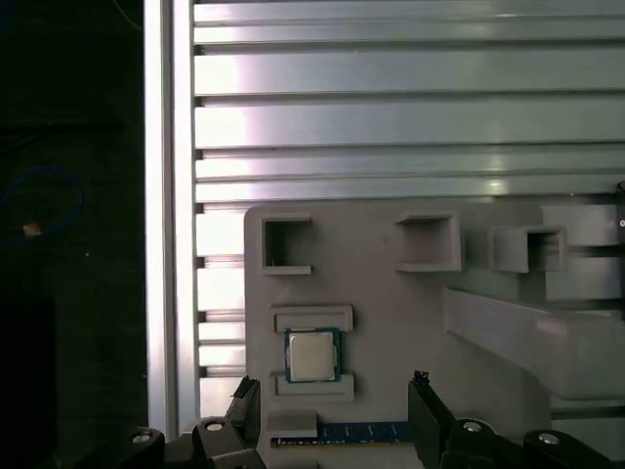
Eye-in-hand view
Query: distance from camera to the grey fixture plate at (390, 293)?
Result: The grey fixture plate at (390, 293) appears at a camera distance of 0.277 metres.
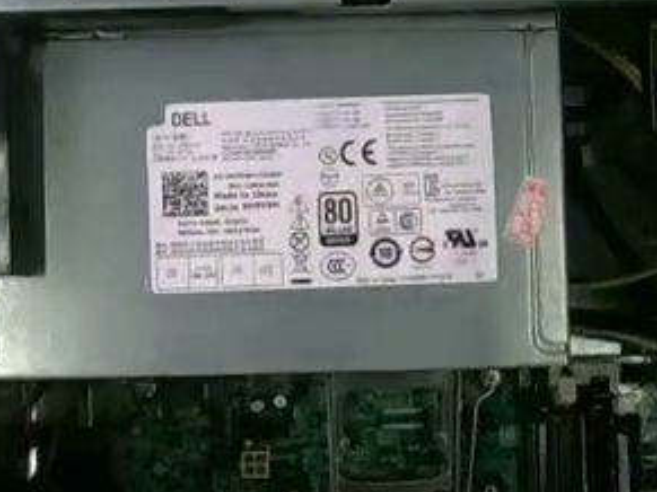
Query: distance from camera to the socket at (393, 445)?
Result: The socket at (393, 445) appears at a camera distance of 0.339 metres.
